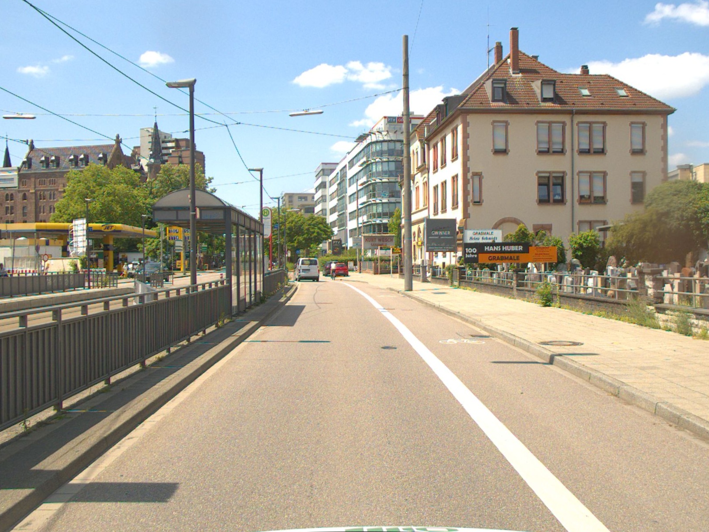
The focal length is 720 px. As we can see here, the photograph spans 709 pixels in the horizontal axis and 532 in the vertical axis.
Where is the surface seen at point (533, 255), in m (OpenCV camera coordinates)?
(9.15, -0.52, 36.53)

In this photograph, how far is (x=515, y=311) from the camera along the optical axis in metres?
19.4

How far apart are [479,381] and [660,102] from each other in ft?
157

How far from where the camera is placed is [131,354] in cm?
896

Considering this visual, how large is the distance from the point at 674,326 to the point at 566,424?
8.06 m

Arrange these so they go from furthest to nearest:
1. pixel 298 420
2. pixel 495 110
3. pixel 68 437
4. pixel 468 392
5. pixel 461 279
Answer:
pixel 495 110 → pixel 461 279 → pixel 468 392 → pixel 298 420 → pixel 68 437

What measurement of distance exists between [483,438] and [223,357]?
6067 millimetres

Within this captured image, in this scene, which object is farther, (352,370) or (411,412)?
(352,370)

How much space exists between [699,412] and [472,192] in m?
43.2

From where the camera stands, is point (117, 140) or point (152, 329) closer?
point (152, 329)

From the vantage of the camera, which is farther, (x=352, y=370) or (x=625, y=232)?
(x=625, y=232)

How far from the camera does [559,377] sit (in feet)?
31.5

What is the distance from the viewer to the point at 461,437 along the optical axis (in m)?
6.22

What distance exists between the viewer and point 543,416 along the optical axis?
713 centimetres

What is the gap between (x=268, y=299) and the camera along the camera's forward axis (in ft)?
82.7

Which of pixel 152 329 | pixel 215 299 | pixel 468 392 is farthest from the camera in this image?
pixel 215 299

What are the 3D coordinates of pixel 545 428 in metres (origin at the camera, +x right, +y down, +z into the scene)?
(1.75, 1.43, 6.56)

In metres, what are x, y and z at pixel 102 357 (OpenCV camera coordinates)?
(-2.74, 0.95, 7.82)

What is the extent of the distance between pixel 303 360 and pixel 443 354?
2.40 m

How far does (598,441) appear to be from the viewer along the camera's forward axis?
6208mm

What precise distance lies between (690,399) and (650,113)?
157ft

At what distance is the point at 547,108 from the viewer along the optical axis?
49.5m

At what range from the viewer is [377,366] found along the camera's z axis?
10.4 m
